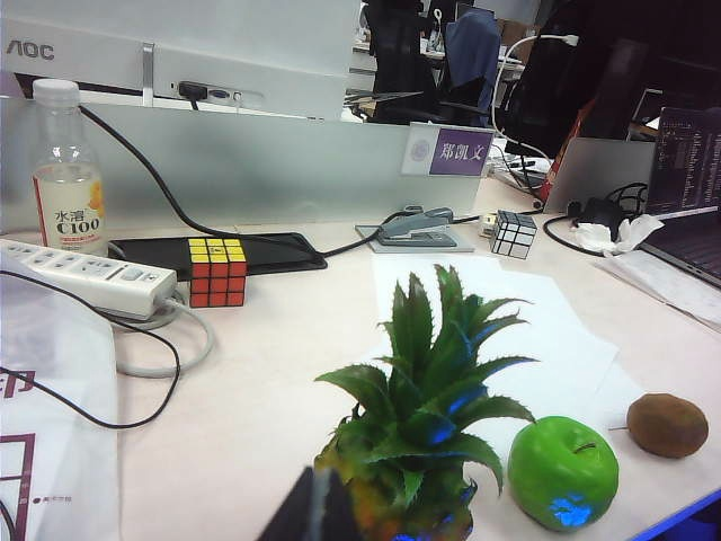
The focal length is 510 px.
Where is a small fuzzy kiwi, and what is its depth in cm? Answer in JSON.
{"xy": [667, 425], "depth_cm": 47.2}
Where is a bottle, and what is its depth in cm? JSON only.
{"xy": [65, 174], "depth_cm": 53.3}
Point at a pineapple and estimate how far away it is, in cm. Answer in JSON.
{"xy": [399, 451], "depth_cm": 24.7}
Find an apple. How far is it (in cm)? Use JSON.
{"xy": [561, 464], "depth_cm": 36.9}
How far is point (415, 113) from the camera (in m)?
2.03
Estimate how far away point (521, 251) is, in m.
0.85
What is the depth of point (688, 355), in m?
0.67
